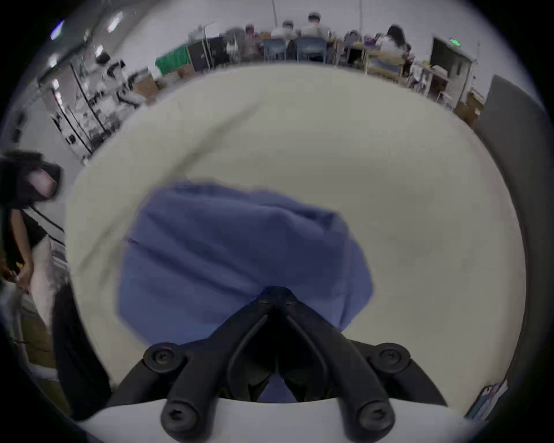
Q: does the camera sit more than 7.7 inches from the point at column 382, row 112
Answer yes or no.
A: yes
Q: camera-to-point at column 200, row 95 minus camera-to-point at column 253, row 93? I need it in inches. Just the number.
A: 3.3
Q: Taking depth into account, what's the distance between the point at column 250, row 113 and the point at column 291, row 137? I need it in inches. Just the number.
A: 5.7
